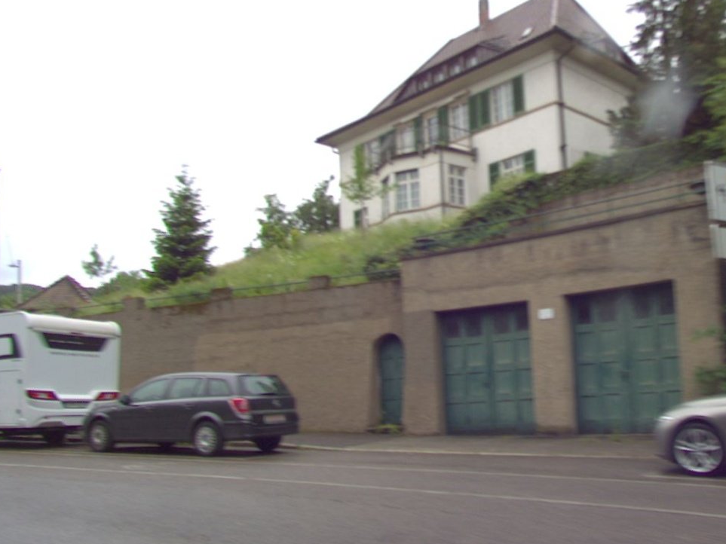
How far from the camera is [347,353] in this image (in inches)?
717

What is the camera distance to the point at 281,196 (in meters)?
32.5

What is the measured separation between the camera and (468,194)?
101 ft

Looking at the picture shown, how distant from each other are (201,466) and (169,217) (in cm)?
1667

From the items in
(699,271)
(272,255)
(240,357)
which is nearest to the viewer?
(699,271)

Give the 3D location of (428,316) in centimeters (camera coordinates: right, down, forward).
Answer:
(148, 97, 1682)

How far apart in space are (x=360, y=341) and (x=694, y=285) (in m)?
8.03

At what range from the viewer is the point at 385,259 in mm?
19270

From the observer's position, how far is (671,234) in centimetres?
1328

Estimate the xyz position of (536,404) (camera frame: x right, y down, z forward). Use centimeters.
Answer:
(361, 270, 1527)

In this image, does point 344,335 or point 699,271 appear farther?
point 344,335

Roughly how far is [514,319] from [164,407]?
710cm

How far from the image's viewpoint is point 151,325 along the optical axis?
70.8 feet

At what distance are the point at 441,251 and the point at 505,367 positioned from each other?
4800 millimetres

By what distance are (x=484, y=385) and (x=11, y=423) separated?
31.3 ft

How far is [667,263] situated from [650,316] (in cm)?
108

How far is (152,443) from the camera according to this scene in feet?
46.6

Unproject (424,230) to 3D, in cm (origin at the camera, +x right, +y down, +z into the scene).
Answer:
(171, -108, 2070)

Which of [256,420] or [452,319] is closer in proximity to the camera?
[256,420]

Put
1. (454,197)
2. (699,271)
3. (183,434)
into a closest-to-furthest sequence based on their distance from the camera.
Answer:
(699,271), (183,434), (454,197)

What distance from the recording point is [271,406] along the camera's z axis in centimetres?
1353

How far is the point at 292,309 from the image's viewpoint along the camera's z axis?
63.7 feet
